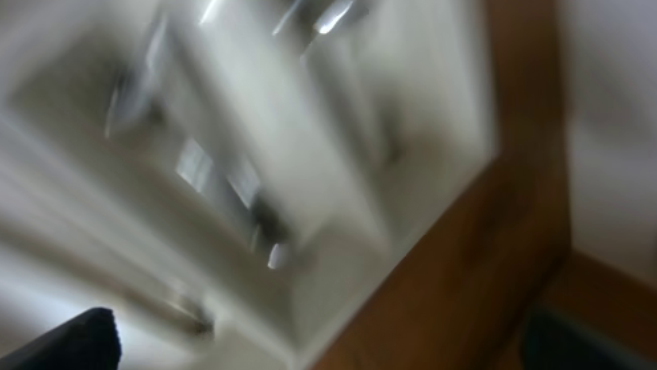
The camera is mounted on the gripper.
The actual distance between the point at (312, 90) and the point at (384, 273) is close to 16.1 cm.
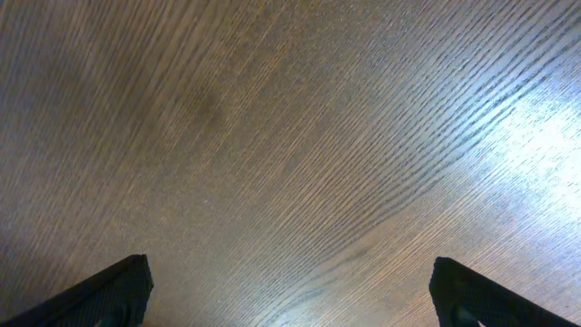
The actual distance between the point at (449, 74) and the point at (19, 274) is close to 35.5 cm.
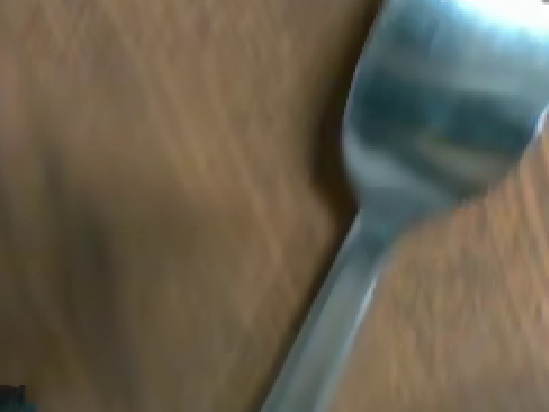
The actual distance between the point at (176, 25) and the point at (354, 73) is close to 2.8 cm.
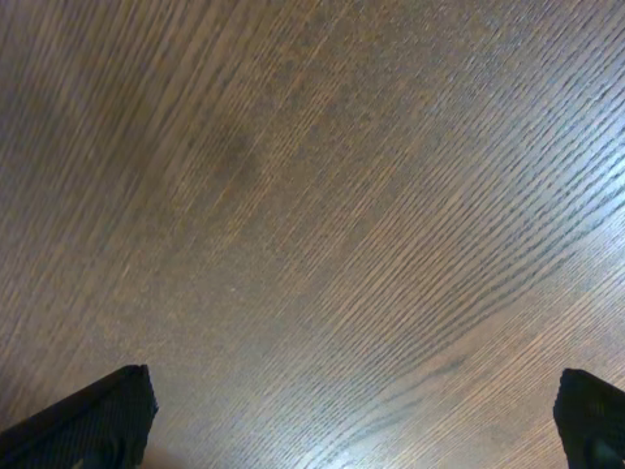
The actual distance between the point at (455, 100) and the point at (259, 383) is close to 17.5 cm.
